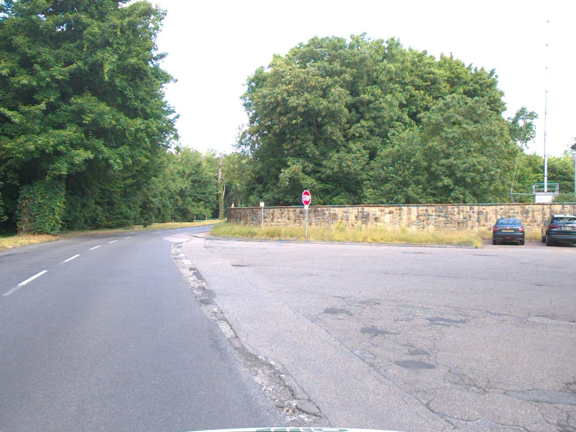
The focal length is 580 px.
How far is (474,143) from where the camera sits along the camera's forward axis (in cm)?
4999

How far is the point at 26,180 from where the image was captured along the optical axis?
35619mm

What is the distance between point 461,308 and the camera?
10.2 metres

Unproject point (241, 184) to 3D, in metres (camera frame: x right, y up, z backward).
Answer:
(-5.54, 3.57, -69.00)

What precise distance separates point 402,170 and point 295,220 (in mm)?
11967

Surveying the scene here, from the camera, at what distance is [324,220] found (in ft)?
142

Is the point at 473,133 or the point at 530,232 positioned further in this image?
the point at 473,133

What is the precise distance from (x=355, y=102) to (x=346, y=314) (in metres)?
53.3

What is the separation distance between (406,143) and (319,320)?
45.0 metres

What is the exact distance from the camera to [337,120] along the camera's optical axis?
58.6 m

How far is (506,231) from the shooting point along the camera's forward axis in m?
32.0

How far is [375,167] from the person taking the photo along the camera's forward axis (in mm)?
51666

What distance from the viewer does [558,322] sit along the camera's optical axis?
9.36 metres

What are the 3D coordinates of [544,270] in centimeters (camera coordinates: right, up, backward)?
(707, -142, -1622)

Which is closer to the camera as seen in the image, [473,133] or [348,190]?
[473,133]

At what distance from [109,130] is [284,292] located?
27003 millimetres

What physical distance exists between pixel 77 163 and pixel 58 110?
6.91 m

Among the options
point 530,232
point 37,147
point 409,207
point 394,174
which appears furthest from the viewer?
point 394,174

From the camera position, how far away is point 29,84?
30.7 m

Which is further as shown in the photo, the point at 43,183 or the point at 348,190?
the point at 348,190

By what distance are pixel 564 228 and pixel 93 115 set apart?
2617 cm

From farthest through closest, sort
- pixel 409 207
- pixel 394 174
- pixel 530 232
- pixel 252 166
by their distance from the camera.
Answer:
pixel 252 166
pixel 394 174
pixel 409 207
pixel 530 232

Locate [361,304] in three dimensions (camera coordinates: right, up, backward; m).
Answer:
(1.26, -1.43, -9.91)
